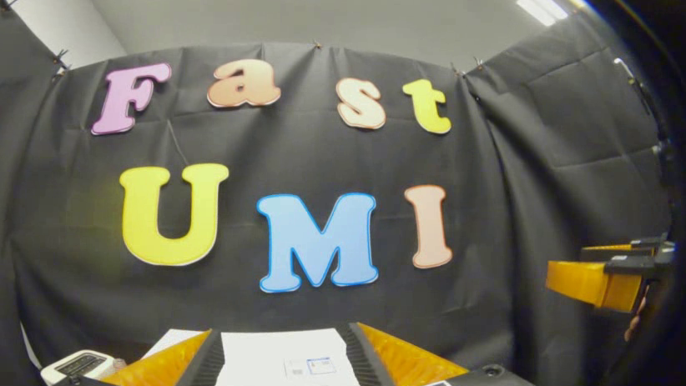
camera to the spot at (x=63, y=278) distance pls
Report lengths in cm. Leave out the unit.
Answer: 42.5
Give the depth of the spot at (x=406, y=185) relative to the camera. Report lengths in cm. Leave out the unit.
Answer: 92.5
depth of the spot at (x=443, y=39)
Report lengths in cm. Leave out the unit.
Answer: 202.1
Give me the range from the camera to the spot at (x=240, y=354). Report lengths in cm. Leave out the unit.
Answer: 42.4
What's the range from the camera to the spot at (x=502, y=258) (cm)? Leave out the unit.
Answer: 94.1
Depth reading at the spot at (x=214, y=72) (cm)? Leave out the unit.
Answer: 81.5
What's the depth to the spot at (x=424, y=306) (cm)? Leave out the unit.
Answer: 81.8
